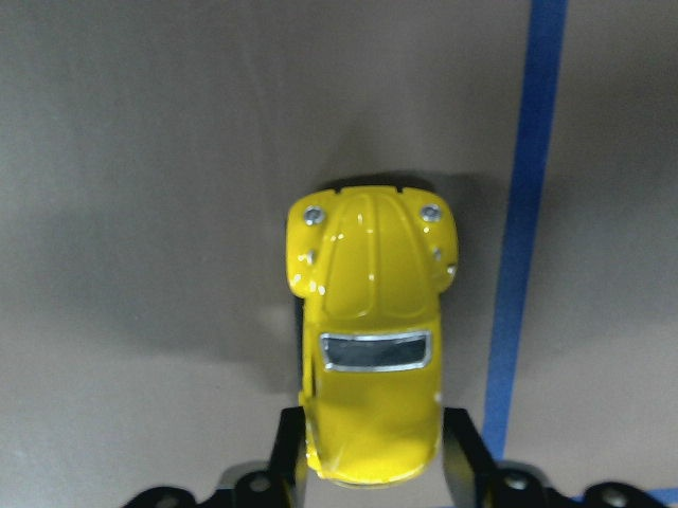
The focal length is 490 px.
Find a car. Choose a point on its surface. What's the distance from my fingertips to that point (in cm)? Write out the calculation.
Where the fingertips would meet: at (379, 431), depth ≈ 16.0 cm
Car: at (373, 248), depth ≈ 13.5 cm
Ahead = object depth - fingertip depth = 13.5 - 16.0 = -2.5 cm
Right of the fingertips ≈ -0.4 cm
Down from the fingertips ≈ -6.0 cm
Straight-line distance = √(ahead² + right² + down²) = √((-2.5)² + (-0.4)² + (-6.0)²) = 6.5 cm
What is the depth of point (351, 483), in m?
0.15
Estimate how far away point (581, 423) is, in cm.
19.8
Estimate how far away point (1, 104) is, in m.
0.14
